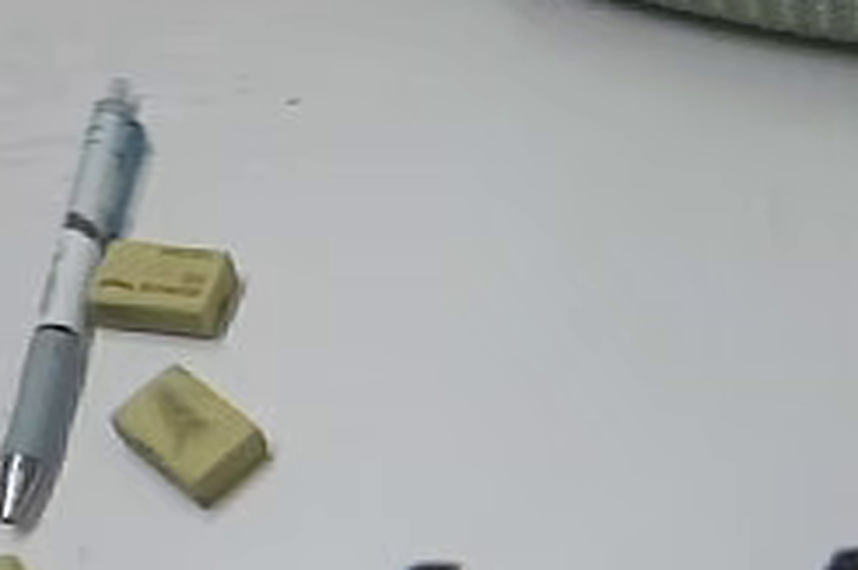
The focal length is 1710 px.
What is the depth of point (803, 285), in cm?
43.0
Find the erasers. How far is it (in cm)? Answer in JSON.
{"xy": [197, 431], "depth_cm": 40.0}
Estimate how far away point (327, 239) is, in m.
0.45
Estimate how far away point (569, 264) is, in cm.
43.8
